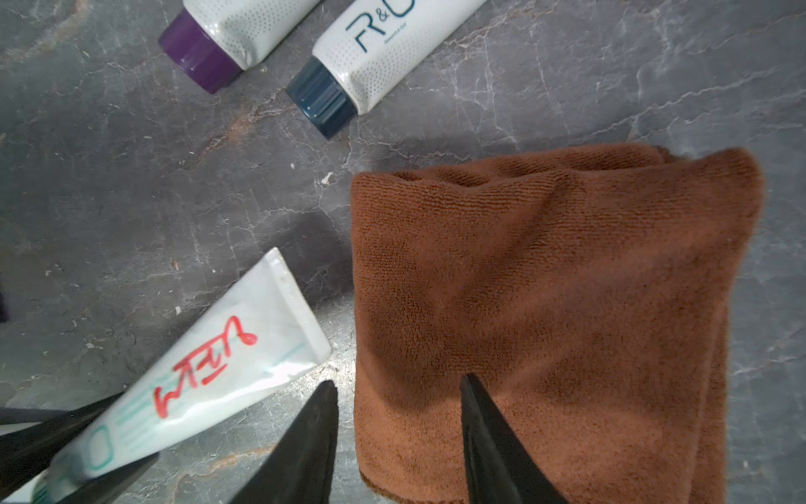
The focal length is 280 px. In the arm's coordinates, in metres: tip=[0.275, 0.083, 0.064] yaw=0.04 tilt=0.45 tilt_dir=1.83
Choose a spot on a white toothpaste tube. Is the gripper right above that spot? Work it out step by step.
White toothpaste tube: at (186, 397)
Spot straight below the gripper: (405, 370)
Error right in the picture ≈ -0.097 m
Error up in the picture ≈ -0.014 m
Picture right, in the arm's axes = (cos(yaw), sin(yaw)) = (cos(0.04), sin(0.04)) = (0.999, 0.040)
Picture up, in the arm's axes = (-sin(yaw), cos(yaw)) = (-0.040, 0.999)
Move = error right · picture right + error up · picture up = -0.097 · (0.999, 0.040) + (-0.014) · (-0.040, 0.999) = (-0.096, -0.018) m
Goal = tip + move = (0.275, 0.083) + (-0.096, -0.018) = (0.179, 0.065) m
Distance to move = √((-0.096)² + (-0.018)²) = 0.098 m
Lined up (within 0.02 m)? 0.098 ≥ 0.02, so no
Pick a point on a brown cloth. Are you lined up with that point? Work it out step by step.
Brown cloth: at (544, 271)
Spot straight below the gripper: (405, 370)
Error right in the picture ≈ 0.056 m
Error up in the picture ≈ 0.041 m
Picture right, in the arm's axes = (cos(yaw), sin(yaw)) = (cos(0.04), sin(0.04)) = (0.999, 0.040)
Picture up, in the arm's axes = (-sin(yaw), cos(yaw)) = (-0.040, 0.999)
Move = error right · picture right + error up · picture up = 0.056 · (0.999, 0.040) + 0.041 · (-0.040, 0.999) = (0.054, 0.043) m
Goal = tip + move = (0.275, 0.083) + (0.054, 0.043) = (0.329, 0.126) m
Distance to move = √(0.054² + 0.043²) = 0.069 m
Lined up (within 0.02 m)? 0.069 ≥ 0.02, so no
